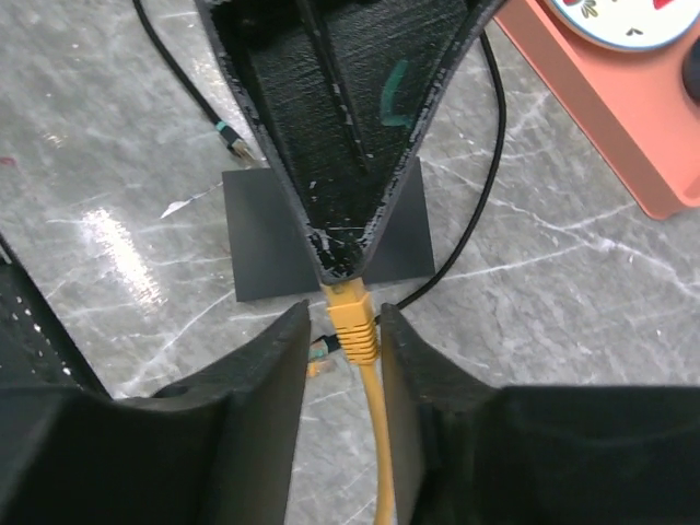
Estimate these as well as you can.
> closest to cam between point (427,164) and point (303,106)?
point (303,106)
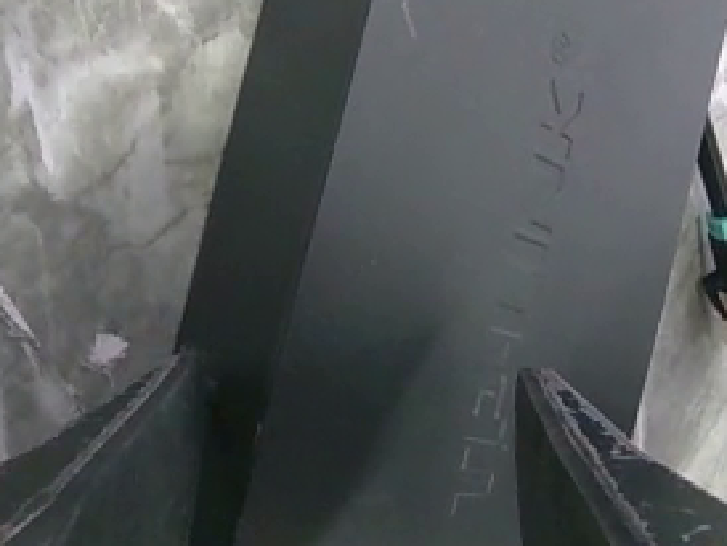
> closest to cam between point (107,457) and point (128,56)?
point (107,457)
